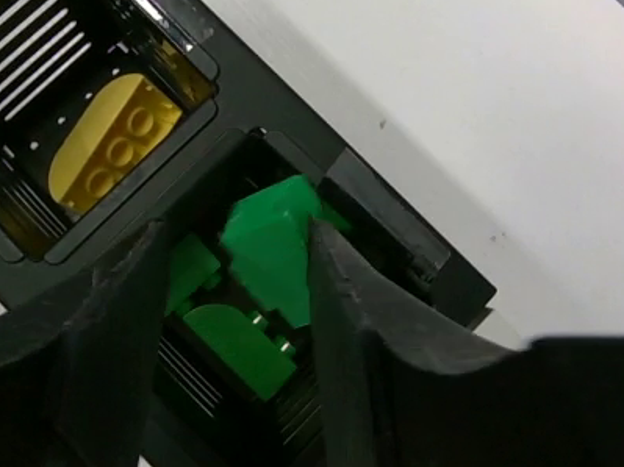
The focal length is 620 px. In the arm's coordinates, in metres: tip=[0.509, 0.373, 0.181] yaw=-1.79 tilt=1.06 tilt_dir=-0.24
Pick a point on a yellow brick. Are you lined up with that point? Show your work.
Yellow brick: pixel (113, 144)
Where the gripper would land if it went straight down: (236, 236)
Gap right in the image ≈ -0.055 m
Gap up in the image ≈ 0.044 m
Image right, in the arm's axes = (cos(yaw), sin(yaw)) = (cos(-1.79), sin(-1.79)) = (-0.217, -0.976)
Image up, in the arm's axes = (-sin(yaw), cos(yaw)) = (0.976, -0.217)
Move = gap right × image right + gap up × image up = -0.055 × (-0.217, -0.976) + 0.044 × (0.976, -0.217) = (0.055, 0.044) m
New position = tip + move = (0.509, 0.373) + (0.055, 0.044) = (0.564, 0.417) m
Length of the move = √(0.055² + 0.044²) = 0.070 m
Lined up (within 0.02 m)? 0.070 ≥ 0.02, so no
